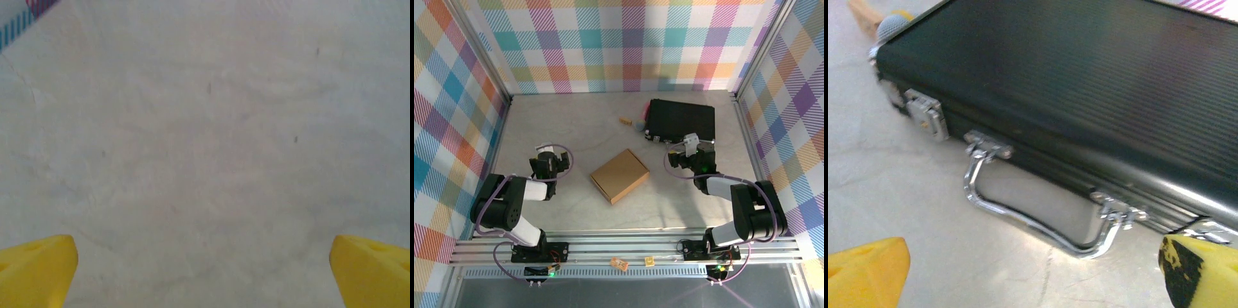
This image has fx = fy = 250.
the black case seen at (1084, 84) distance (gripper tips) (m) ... 0.109
